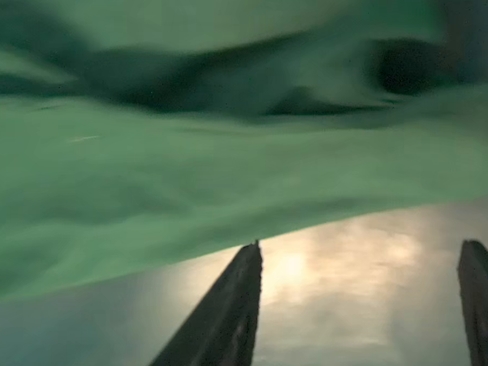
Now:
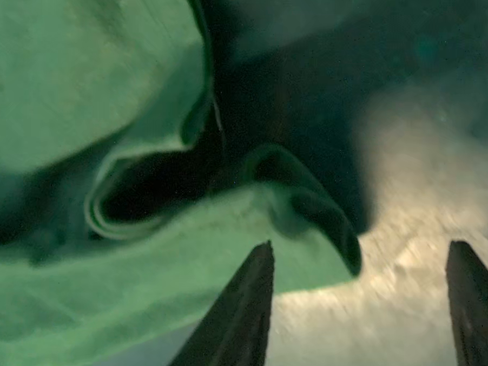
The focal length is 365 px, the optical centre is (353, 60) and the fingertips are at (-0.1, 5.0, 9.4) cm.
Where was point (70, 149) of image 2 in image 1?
[235, 41]
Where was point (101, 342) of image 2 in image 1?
[191, 242]
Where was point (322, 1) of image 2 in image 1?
out of view
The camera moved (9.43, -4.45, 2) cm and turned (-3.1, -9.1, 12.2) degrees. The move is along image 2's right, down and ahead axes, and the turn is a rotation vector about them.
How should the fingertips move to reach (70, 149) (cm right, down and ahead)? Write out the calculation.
Match in image 1: (235, 41)
Lens distortion: small
Without the rotation = (235, 41) rotated by (3.1, 9.1, -12.2) degrees = (292, 41)
Shift in x = 292 − 70 = 222 px
Pixels from centre = 292 − 353 = -61 px
Depth = (focal length × move right − pixels from centre × move ahead) ÷ shift = (365 × 9.43 − (-61) × 2) ÷ 222 = (3441.95 − (-122)) ÷ 222 = 3563.95 ÷ 222 = 16.1 cm
Right of the camera ≈ -12.6 cm
Down from the camera ≈ 3.7 cm
Offset = (right, down, depth) − fingertips = (-12.6, 3.7, 16.1) − (-0.1, 5.0, 9.4) = (-12.5, -1.3, 6.7) cm
Between the fingers? no
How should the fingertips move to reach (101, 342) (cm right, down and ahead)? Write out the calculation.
Match in image 1: (191, 242)
Lens distortion: small
Without the rotation = (191, 242) rotated by (3.1, 9.1, -12.2) degrees = (295, 232)
Shift in x = 295 − 101 = 194 px
Pixels from centre = 295 − 353 = -58 px
Depth = (focal length × move right − pixels from centre × move ahead) ÷ shift = (365 × 9.43 − (-58) × 2) ÷ 194 = (3441.95 − (-116)) ÷ 194 = 3557.95 ÷ 194 = 18.3 cm
Right of the camera ≈ -12.7 cm
Down from the camera ≈ 13.3 cm
Offset = (right, down, depth) − fingertips = (-12.7, 13.3, 18.3) − (-0.1, 5.0, 9.4) = (-12.6, 8.3, 8.9) cm
Between the fingers? no
